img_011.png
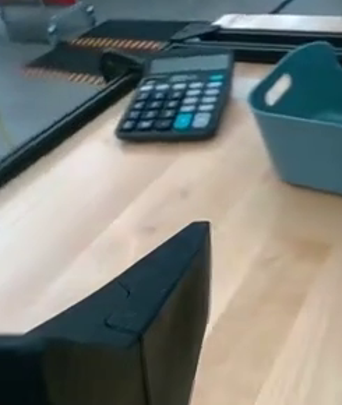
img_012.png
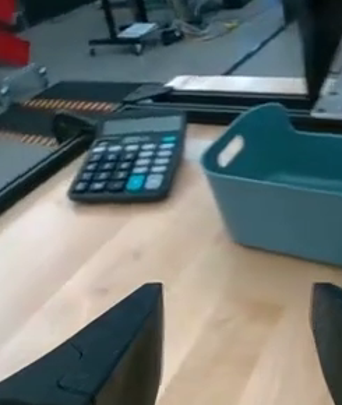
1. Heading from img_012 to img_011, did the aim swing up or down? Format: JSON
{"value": "down"}
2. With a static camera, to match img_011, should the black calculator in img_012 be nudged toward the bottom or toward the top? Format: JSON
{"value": "toward the top"}
